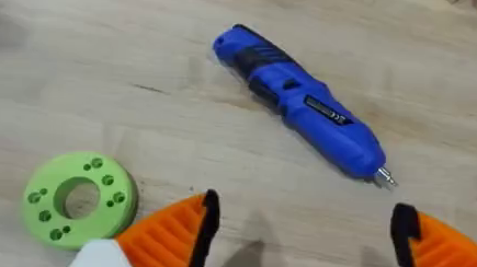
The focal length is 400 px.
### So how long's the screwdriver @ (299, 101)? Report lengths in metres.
0.224

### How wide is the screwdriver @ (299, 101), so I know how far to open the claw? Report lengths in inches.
2.0

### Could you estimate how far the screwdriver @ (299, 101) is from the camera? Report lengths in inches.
14.7

